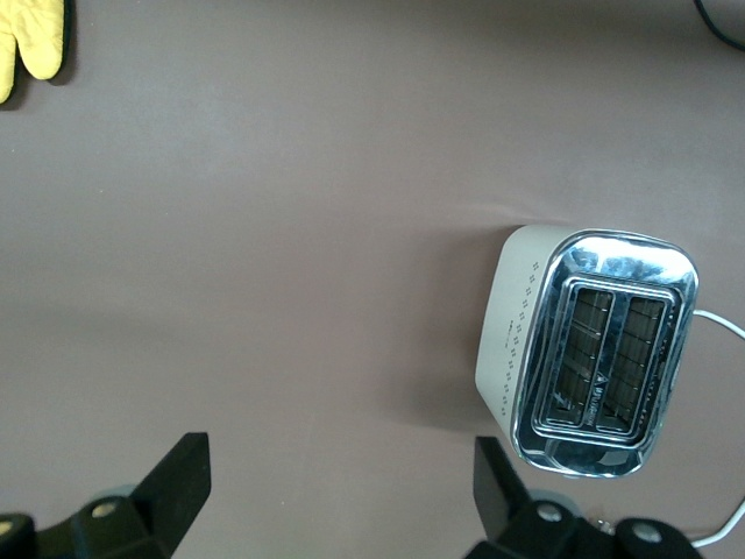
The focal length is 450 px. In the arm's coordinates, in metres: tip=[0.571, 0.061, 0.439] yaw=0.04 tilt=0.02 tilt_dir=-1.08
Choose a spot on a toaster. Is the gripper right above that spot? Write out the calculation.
Toaster: at (588, 317)
Going straight down, the gripper lands at: (361, 282)
Offset right in the picture ≈ 0.229 m
Offset up in the picture ≈ -0.017 m
Picture right, in the arm's axes = (cos(yaw), sin(yaw)) = (cos(0.04), sin(0.04)) = (0.999, 0.040)
Picture up, in the arm's axes = (-sin(yaw), cos(yaw)) = (-0.040, 0.999)
Move = offset right · picture right + offset up · picture up = 0.229 · (0.999, 0.040) + (-0.017) · (-0.040, 0.999) = (0.229, -0.008) m
New position = tip + move = (0.571, 0.061) + (0.229, -0.008) = (0.800, 0.053) m
Distance to move = √(0.229² + (-0.008)²) = 0.229 m
Lined up (within 0.02 m)? 0.229 ≥ 0.02, so no
